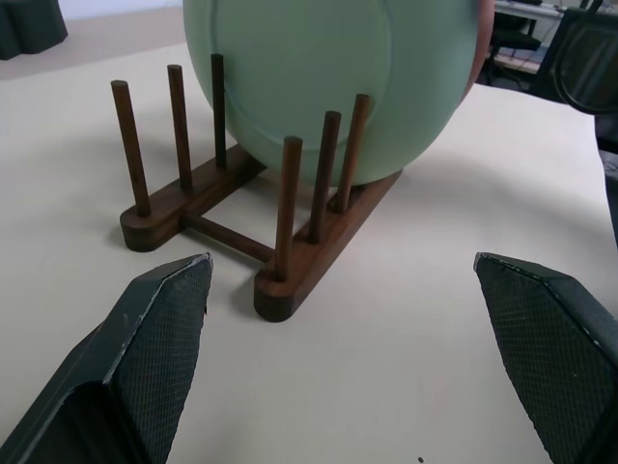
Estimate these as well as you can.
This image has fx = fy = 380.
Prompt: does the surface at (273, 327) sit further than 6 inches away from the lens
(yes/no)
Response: Yes

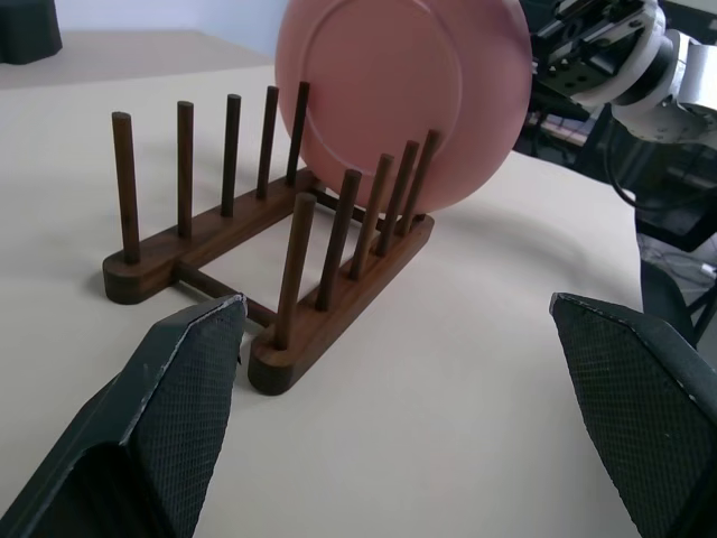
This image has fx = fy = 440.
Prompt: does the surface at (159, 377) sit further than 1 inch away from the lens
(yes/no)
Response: Yes

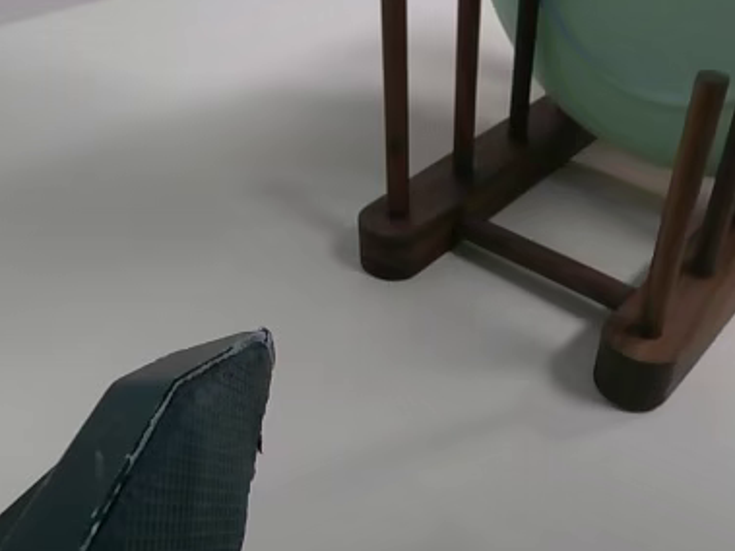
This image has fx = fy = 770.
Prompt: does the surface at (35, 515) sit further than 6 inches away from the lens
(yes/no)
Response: No

